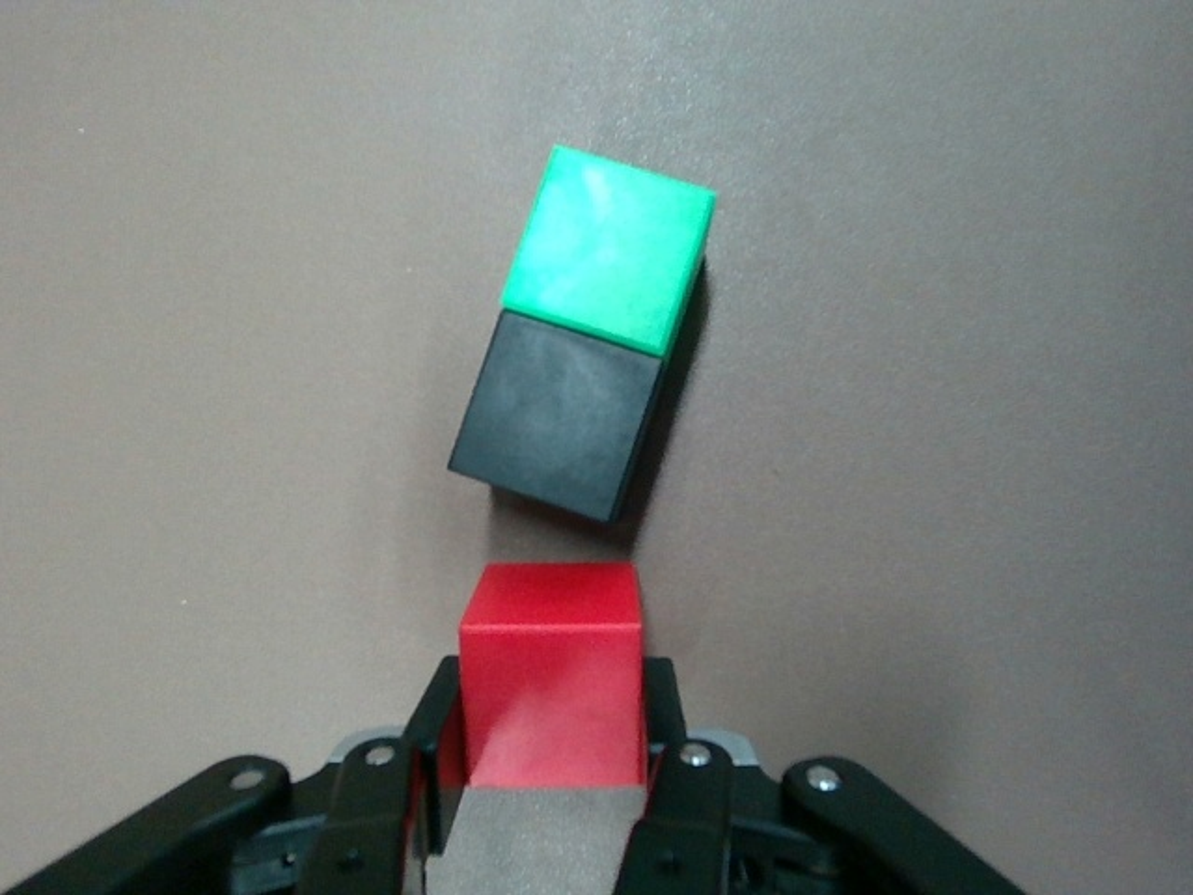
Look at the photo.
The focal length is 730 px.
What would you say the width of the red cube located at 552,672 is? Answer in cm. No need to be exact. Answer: It measures about 3 cm.
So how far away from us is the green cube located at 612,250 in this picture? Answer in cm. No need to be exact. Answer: Its depth is about 15 cm.
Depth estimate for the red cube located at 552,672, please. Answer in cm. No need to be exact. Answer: Roughly 14 cm.
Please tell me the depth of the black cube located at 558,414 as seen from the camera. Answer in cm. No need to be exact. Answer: Roughly 15 cm.
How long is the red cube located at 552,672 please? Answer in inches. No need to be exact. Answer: It's about 2 in long.
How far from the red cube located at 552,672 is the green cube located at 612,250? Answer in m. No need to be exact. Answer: 0.09 m or so.
